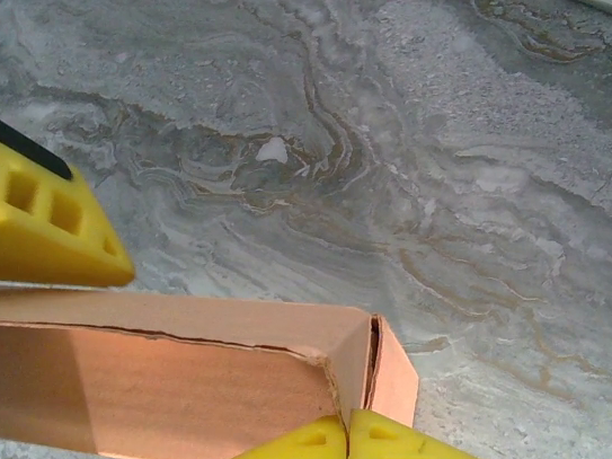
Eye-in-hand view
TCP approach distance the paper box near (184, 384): 14 mm
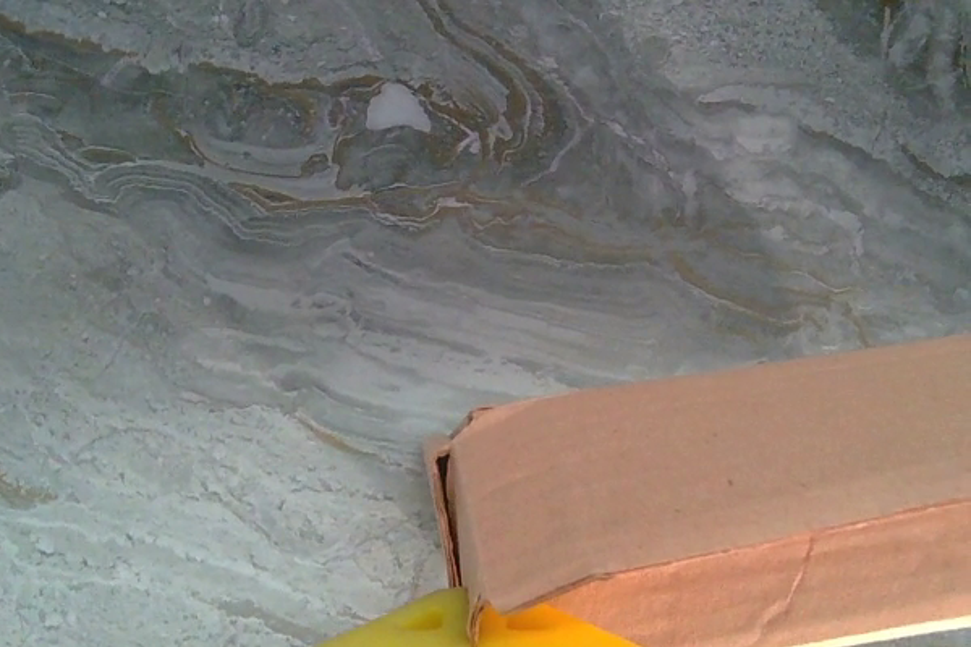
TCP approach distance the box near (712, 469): 7 mm
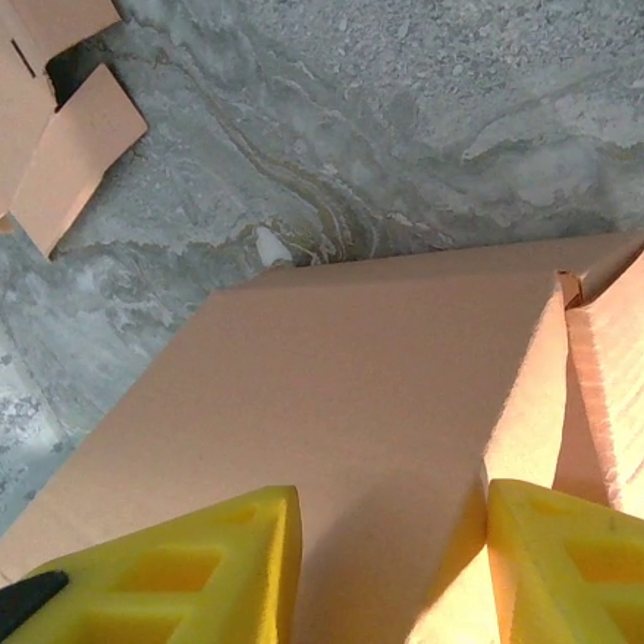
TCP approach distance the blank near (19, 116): 254 mm
